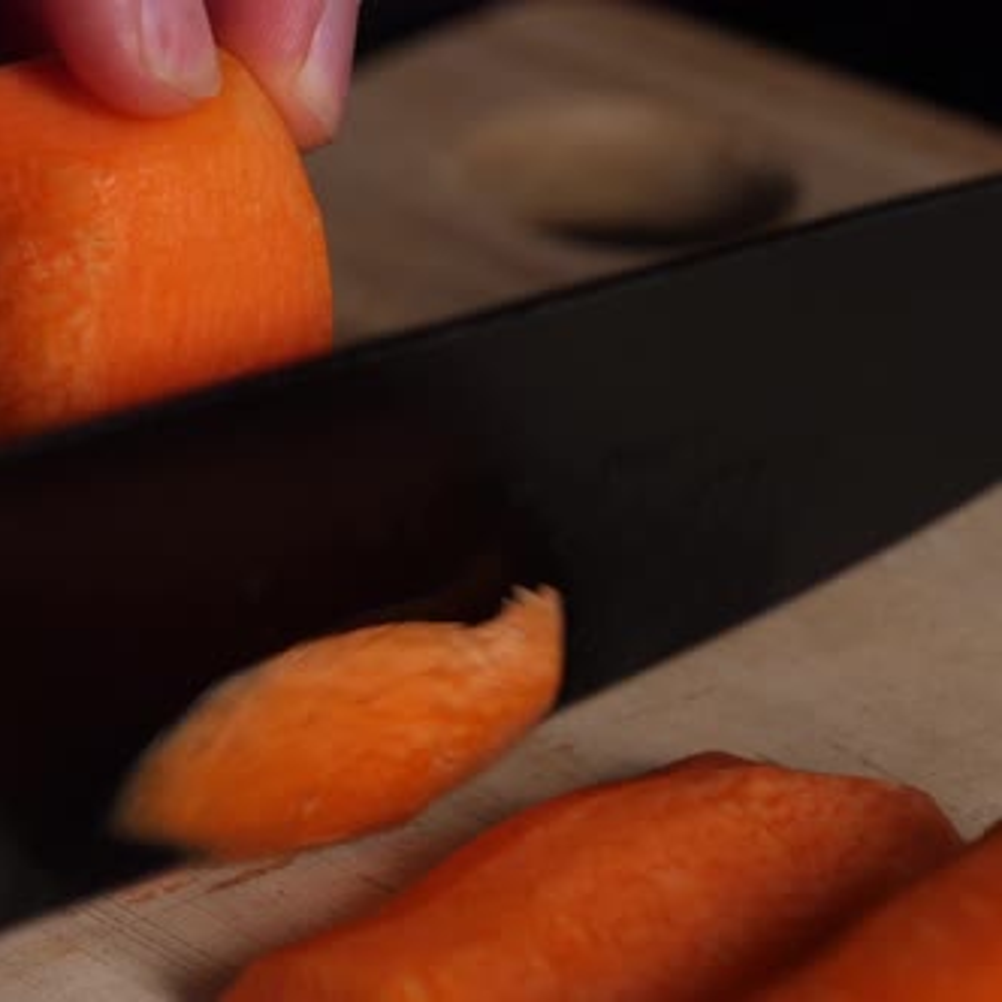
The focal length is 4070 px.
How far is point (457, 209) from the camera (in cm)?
47.5
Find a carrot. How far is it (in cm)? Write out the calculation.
Position in the image: (345, 734)
Edges: (116, 825), (559, 647)
Size in pixels = sqrt((559 - 116)^2 + (825 - 647)^2) = 477 px
True size: about 4.3 cm
Depth = focal length * true size / size in pixels = 4070 * 4.3 / 477 = 36.7 cm
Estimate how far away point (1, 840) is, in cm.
36.1
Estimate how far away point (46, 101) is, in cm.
36.8
